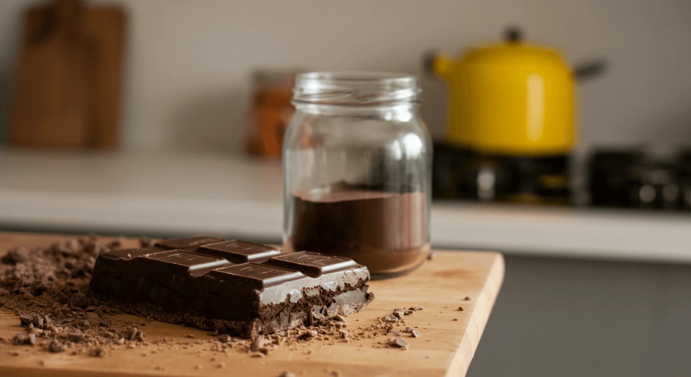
The actual length of the dark chocolate square at pixel (255, 275) is close to 46 mm.
At its longest, the chocolate chunk at pixel (230, 280) measures roughly 140 mm.
The glass jar at pixel (358, 171) is approximately 82 mm in width.
The range from the camera to the dark chocolate square at pixel (255, 275) is 573 mm.
From the lens, the glass jar at pixel (358, 171) is about 654 mm away.
